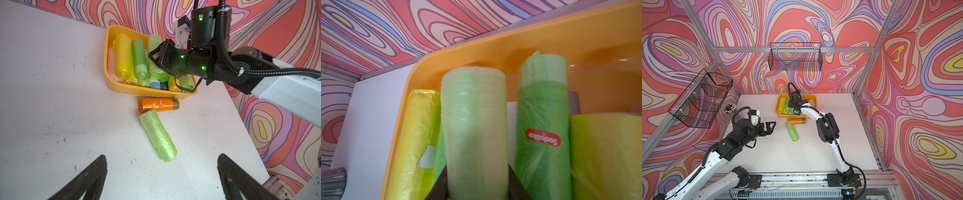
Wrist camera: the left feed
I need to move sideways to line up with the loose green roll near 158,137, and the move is 0.8 cm left.
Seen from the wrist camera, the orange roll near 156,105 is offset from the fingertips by 1.4 cm left.
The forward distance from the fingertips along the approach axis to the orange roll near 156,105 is 25.6 cm.
